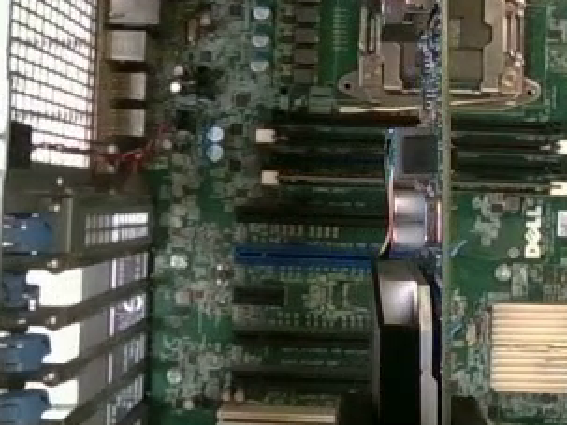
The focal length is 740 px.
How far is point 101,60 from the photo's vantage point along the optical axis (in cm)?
35.0

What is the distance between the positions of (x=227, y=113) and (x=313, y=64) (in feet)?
0.164

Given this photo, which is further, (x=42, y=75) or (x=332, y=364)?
(x=332, y=364)

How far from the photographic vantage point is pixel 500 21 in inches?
14.11

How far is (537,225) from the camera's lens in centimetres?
36.4

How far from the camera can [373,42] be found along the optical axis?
0.367m

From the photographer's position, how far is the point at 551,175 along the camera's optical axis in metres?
0.356

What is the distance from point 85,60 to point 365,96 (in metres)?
0.133

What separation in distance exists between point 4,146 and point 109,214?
0.274 feet

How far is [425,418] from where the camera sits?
0.473 ft

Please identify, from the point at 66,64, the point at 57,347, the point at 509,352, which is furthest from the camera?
the point at 509,352

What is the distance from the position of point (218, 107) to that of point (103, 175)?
67 millimetres

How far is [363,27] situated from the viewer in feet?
1.201

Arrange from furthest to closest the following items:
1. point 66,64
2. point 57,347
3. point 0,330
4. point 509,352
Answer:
point 509,352 → point 66,64 → point 57,347 → point 0,330

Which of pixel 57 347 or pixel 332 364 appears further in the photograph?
pixel 332 364

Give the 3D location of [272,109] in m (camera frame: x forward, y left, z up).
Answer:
(0.369, 0.005, 0.051)

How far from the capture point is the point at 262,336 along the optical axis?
373 mm

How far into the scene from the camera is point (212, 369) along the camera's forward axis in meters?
0.381

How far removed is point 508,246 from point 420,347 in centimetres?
23.5

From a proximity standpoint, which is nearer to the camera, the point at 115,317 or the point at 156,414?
the point at 115,317

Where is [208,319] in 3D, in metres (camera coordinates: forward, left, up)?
(0.380, 0.037, -0.054)

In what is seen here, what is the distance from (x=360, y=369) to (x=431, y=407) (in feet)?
0.752

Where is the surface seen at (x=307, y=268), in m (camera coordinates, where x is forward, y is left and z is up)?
(0.374, -0.013, -0.028)
